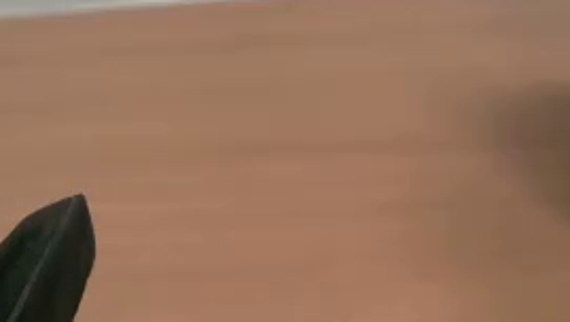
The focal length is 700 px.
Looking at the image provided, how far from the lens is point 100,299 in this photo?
0.443 meters

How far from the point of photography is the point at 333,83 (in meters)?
0.677

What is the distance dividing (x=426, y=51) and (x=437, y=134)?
6.32 inches

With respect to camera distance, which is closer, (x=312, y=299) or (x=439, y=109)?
(x=312, y=299)

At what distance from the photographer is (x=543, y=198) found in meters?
0.519

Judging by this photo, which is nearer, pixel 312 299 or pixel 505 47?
pixel 312 299

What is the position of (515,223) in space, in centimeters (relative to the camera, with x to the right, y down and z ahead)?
(16.9, 4.6, 49.6)

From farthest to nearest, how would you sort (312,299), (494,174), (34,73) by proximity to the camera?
1. (34,73)
2. (494,174)
3. (312,299)

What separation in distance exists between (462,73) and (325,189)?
238mm

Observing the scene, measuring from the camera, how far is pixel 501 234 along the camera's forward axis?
0.485 metres

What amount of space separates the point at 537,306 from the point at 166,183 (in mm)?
291

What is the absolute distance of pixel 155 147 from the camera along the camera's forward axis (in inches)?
23.30

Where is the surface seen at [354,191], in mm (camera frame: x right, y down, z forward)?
(55, 24, 533)

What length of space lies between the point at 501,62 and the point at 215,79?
288 mm

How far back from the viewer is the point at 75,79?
0.699 metres

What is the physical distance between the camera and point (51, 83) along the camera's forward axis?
69.6cm

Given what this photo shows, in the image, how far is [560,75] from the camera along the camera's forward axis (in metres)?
0.679

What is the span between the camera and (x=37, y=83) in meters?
0.697

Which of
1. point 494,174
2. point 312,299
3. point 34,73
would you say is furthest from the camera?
point 34,73

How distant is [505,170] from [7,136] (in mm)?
427

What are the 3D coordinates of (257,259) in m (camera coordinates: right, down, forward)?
(-0.019, 0.068, 0.472)

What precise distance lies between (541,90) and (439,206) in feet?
0.708

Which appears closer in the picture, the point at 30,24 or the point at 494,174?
the point at 494,174
